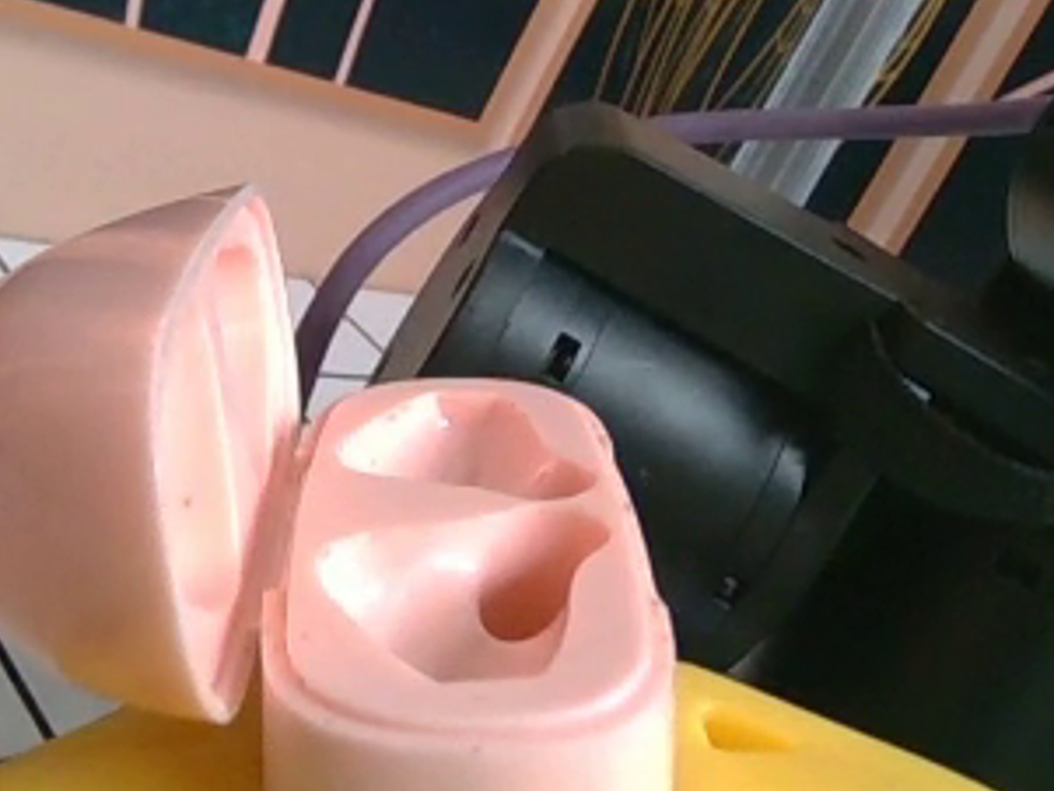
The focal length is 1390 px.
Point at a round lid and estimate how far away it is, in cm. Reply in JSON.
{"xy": [113, 418], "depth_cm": 6.5}
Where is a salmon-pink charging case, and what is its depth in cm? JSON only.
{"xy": [421, 565], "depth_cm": 7.4}
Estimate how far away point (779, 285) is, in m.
0.18
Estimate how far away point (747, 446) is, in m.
0.18
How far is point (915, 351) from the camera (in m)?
0.17
